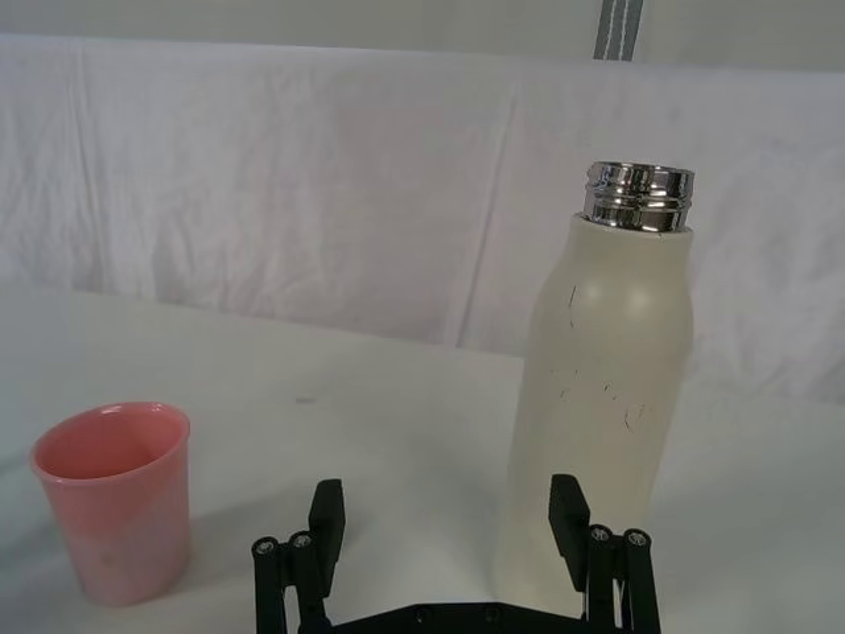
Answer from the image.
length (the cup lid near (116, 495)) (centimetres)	10.1
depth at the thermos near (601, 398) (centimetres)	20.4
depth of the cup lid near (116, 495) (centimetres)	23.1
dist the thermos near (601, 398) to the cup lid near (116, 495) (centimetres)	21.4
